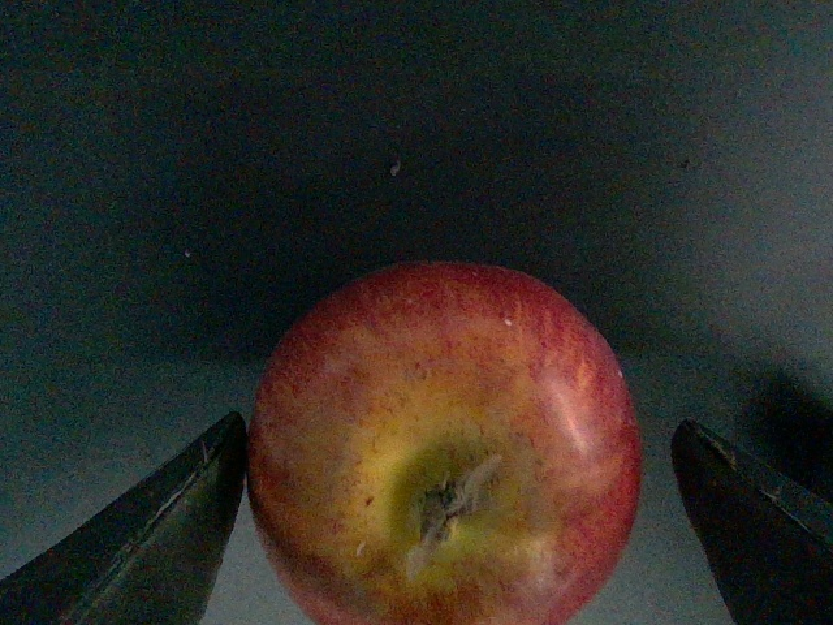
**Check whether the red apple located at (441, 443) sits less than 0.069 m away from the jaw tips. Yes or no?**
Yes.

